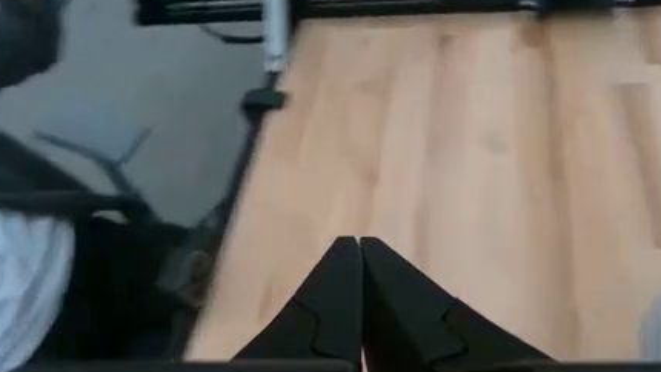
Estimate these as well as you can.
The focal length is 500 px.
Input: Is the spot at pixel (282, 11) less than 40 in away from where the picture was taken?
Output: yes
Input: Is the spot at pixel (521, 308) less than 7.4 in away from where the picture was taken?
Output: no
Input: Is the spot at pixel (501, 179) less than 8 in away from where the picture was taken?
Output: no
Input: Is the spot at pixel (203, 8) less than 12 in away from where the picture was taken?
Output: no
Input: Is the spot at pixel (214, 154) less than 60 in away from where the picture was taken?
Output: yes
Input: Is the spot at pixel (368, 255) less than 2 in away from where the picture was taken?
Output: no
